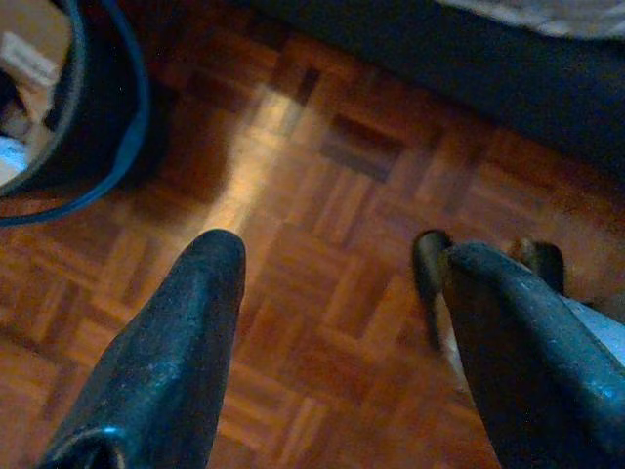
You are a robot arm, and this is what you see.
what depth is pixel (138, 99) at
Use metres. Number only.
0.488
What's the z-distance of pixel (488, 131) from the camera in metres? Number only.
0.636
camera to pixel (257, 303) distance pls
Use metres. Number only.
0.654
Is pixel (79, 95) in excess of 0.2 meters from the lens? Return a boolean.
True
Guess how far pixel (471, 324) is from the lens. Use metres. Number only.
0.086
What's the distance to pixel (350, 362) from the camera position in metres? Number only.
0.651
